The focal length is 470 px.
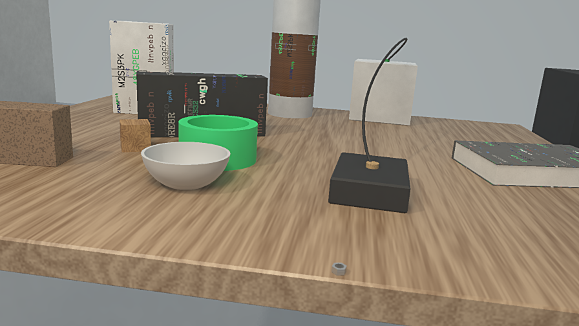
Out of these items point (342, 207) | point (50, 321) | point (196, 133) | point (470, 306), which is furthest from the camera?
point (50, 321)

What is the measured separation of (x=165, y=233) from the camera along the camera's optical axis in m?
0.38

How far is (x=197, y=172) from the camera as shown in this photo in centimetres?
45.9

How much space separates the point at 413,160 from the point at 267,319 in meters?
1.20

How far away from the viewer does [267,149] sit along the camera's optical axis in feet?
2.18

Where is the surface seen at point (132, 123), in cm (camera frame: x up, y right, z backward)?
(5.0, -20.2, -60.4)

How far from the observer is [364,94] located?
35.27 inches

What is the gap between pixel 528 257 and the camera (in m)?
0.38

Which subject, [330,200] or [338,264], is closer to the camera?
[338,264]

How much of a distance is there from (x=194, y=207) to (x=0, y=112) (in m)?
0.26

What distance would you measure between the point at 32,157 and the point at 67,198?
0.396 ft

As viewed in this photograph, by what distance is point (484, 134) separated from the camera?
86.4cm

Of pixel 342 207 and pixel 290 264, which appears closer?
pixel 290 264

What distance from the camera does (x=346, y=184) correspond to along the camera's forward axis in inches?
18.15

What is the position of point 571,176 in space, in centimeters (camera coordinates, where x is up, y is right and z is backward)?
(-1.7, 34.1, -57.0)

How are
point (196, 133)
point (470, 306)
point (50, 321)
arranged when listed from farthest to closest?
point (50, 321)
point (196, 133)
point (470, 306)

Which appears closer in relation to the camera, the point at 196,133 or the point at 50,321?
the point at 196,133

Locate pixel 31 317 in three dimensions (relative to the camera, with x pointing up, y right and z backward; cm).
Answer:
(-52.8, -88.1, -161.0)

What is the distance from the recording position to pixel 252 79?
0.71 metres

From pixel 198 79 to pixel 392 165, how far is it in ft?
1.05

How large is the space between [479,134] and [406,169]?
16.42 inches

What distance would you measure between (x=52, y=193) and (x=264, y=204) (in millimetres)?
205

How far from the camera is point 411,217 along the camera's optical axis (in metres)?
0.45
